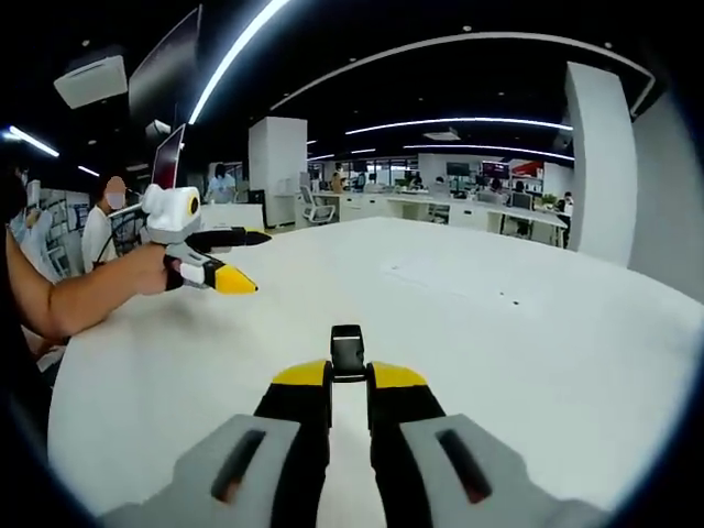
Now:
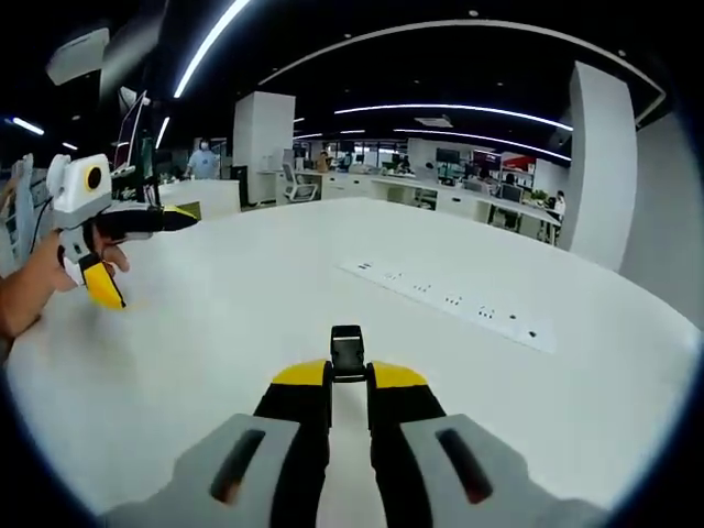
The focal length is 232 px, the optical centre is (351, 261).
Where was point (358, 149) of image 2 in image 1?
[370, 167]
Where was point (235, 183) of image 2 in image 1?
[259, 206]
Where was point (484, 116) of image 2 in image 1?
[489, 125]
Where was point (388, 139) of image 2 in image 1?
[399, 156]
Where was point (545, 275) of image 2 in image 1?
[536, 269]
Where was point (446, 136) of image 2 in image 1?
[454, 149]
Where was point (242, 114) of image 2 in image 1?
[256, 139]
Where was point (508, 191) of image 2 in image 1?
[518, 199]
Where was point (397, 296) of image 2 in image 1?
[420, 286]
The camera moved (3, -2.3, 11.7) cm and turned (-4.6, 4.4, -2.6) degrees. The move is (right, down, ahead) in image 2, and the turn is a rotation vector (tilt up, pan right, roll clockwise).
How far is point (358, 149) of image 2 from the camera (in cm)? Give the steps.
Match in image 1: (370, 167)
Lens distortion: too large to triangulate
Depth by eye ≈ 488.5 cm
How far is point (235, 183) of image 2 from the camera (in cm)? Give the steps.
Match in image 1: (259, 206)
Lens distortion: too large to triangulate
Depth by eye ≈ 178.0 cm
